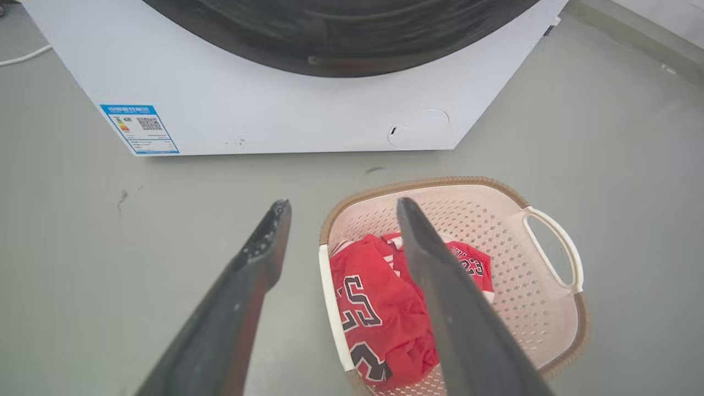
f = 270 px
**So how far away from us is the spot at (633, 314) in this picture (cm)?**
Roughly 47.1 centimetres.

**Check if the spot at (97, 329) is closer to camera than the spot at (152, 39). Write 1 for yes and 0 for no.**
0

**When you look at this picture and think about how far things are from the camera, which would you say is nearer, the spot at (361, 249) or the spot at (407, 353)?**
The spot at (407, 353).

**Estimate how far from the lens the spot at (435, 33) is. In cm, please.**
Roughly 28.6 centimetres.

**Determine the distance from the spot at (407, 353) to the spot at (361, 249). In cm, please.**
Roughly 13.2 centimetres.

**If you measured straight from the spot at (317, 216) to the spot at (97, 329) with a ruler, what would you get (cm)?**
Roughly 34.5 centimetres.

**How far into the scene is the spot at (317, 216), counting from the camera (cm)?**
Roughly 48.0 centimetres.

**How far would I have to move to get from the spot at (633, 314) to the spot at (435, 33) in a straight line (cm)?**
Roughly 62.2 centimetres.

